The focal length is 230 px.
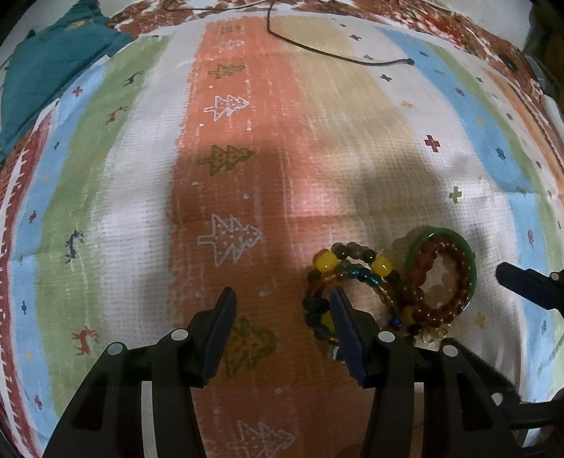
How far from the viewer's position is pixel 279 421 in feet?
0.33

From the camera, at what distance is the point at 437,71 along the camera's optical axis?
238 millimetres

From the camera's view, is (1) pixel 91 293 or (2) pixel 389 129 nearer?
(1) pixel 91 293

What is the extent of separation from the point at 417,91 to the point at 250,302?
0.29m

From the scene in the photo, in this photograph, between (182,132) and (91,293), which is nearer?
(91,293)

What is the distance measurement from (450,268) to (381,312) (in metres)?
0.07

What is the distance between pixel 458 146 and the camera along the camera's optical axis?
0.582ft

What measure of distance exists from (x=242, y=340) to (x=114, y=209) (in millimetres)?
137

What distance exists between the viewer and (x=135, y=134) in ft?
0.57

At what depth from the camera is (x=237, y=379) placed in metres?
0.11

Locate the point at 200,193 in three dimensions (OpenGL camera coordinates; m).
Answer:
(-0.057, 0.025, -0.151)

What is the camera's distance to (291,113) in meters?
0.18

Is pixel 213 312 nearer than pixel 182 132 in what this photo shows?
Yes

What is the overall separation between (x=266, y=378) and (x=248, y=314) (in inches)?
1.61

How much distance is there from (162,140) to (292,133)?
0.368 feet

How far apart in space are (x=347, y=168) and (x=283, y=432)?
0.618 feet

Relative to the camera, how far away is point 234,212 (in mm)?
148

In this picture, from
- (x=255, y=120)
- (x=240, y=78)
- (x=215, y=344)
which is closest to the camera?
(x=215, y=344)

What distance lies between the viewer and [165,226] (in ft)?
0.47

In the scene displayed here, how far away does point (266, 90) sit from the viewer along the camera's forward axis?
0.19 meters

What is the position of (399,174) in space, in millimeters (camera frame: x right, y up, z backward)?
(94, 44, -162)

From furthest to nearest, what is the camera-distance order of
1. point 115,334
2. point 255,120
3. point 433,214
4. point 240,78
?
point 240,78, point 255,120, point 433,214, point 115,334

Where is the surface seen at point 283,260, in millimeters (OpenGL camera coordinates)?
(1, -19, -140)
